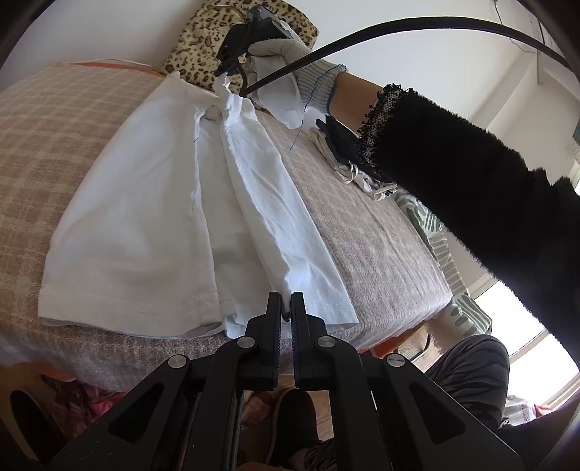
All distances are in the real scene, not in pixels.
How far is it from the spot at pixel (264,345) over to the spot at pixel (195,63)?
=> 63.1cm
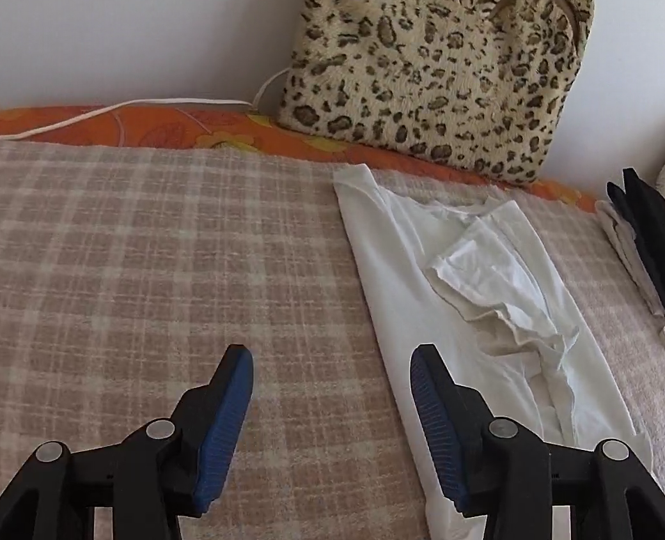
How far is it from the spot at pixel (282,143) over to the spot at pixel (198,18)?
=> 17.1cm
